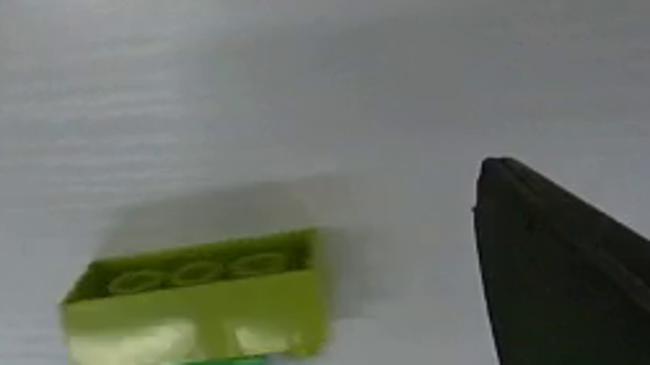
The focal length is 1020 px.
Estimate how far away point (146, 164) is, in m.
0.263
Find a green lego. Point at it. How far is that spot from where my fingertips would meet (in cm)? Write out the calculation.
Where the fingertips would meet: at (195, 180), depth ≈ 14.9 cm
Green lego: at (244, 296), depth ≈ 23.3 cm
Ahead = object depth − fingertip depth = 23.3 − 14.9 = 8.4 cm
Right of the fingertips ≈ 0.8 cm
Down from the fingertips ≈ 3.7 cm
Straight-line distance = √(ahead² + right² + down²) = √(8.4² + 0.8² + 3.7²) = 9.2 cm
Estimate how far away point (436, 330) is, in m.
0.263
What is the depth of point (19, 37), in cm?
26.1
